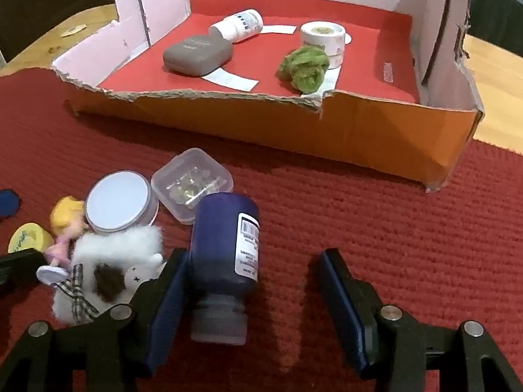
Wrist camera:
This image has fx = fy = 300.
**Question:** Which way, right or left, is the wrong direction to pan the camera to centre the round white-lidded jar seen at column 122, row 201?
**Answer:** Right.

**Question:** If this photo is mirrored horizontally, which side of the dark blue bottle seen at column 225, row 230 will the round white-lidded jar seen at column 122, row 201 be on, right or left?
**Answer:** Right.

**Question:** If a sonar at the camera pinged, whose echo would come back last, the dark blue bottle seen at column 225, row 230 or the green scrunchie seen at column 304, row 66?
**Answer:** The green scrunchie.

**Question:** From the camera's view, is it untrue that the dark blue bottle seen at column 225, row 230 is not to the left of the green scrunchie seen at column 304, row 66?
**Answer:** Yes.

